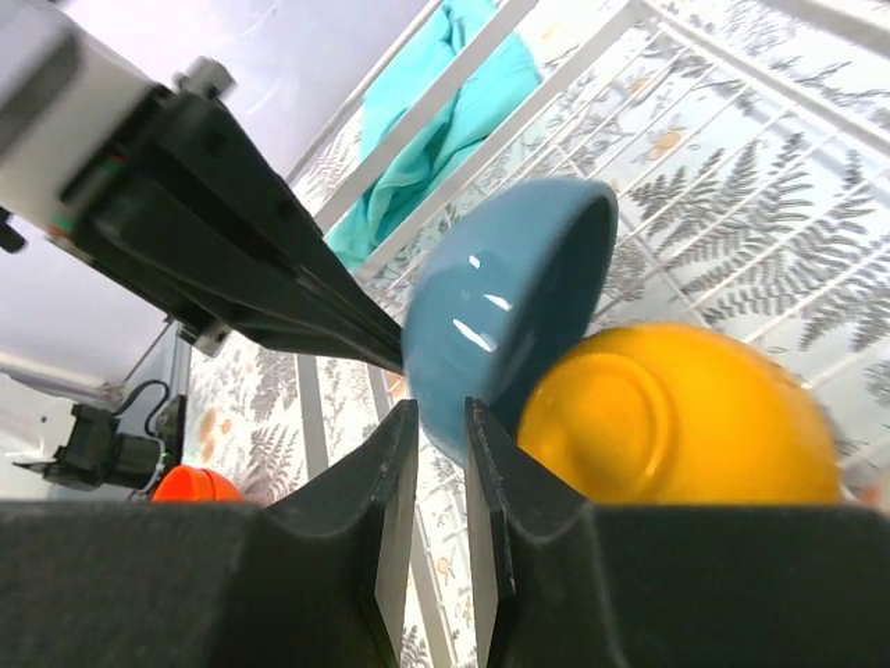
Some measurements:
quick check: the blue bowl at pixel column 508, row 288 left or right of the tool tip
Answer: right
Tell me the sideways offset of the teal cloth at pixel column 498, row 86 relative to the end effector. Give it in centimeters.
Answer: 4.1 cm to the right
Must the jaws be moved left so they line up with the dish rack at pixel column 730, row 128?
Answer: no
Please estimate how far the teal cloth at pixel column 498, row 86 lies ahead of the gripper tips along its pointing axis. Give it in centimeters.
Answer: 33.9 cm
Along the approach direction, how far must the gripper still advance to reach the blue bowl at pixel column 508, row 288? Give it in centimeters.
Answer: 2.0 cm
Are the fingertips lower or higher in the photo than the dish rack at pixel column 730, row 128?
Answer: lower
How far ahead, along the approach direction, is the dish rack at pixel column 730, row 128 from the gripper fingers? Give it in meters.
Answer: 0.198 m
